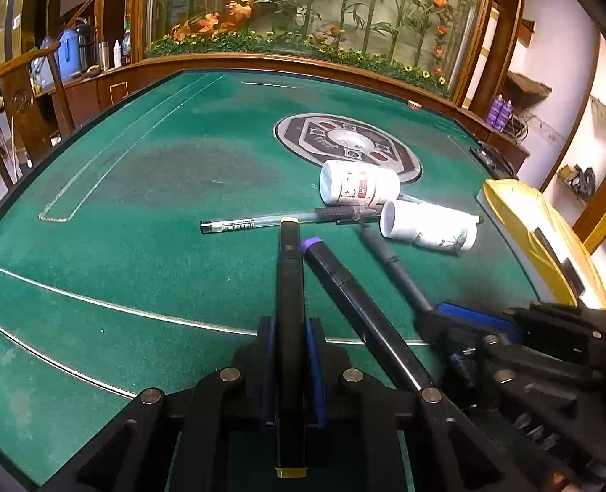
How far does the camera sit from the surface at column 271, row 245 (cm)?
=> 17 cm.
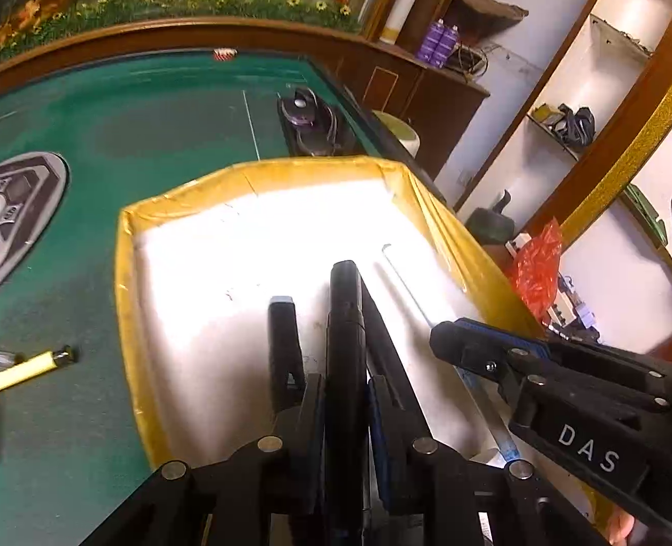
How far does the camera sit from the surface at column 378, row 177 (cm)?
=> 21 cm.
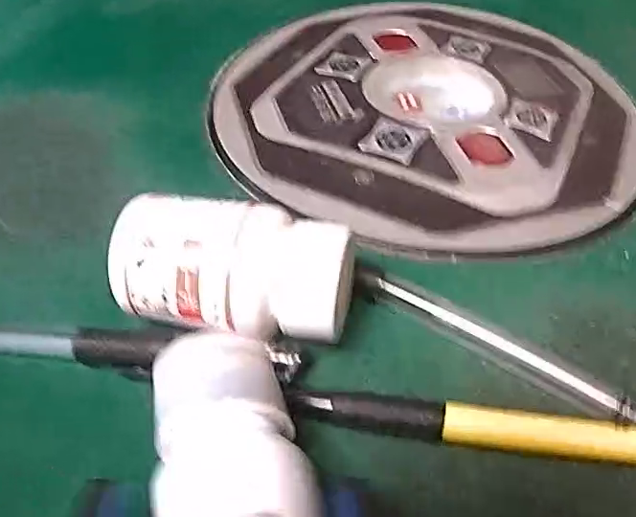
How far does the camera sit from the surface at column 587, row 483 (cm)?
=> 13 cm.
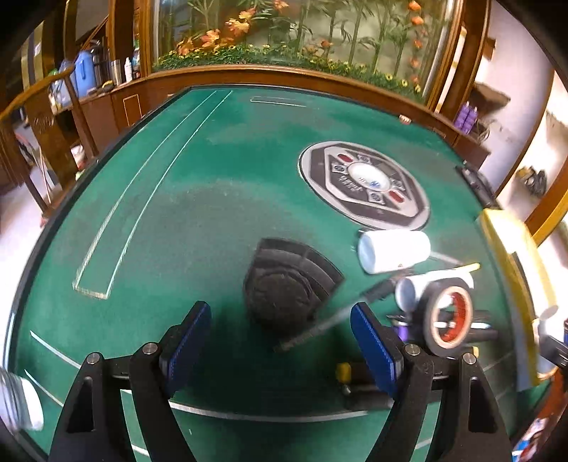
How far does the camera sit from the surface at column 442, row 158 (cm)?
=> 39 cm.
